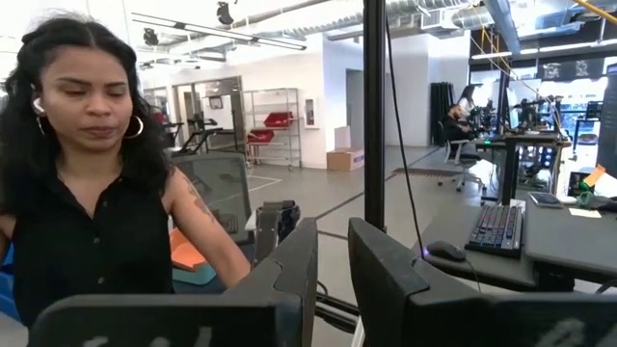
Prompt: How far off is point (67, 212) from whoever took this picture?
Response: approximately 0.58 m

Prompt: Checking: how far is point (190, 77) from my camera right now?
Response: approximately 5.98 m

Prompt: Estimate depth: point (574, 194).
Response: approximately 1.24 m

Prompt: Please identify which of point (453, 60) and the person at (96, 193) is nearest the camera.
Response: the person at (96, 193)

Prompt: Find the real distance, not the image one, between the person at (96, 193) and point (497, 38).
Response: approximately 6.12 m

